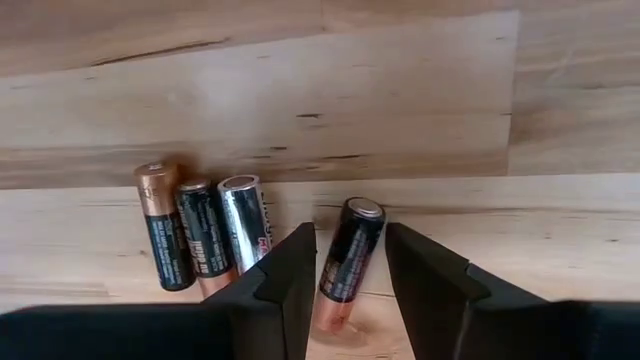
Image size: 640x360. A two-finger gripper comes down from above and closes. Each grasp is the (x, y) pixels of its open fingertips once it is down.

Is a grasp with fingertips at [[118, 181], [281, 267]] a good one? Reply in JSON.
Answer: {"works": true}

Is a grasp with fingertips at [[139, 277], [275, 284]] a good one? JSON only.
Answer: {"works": false, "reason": "slips"}

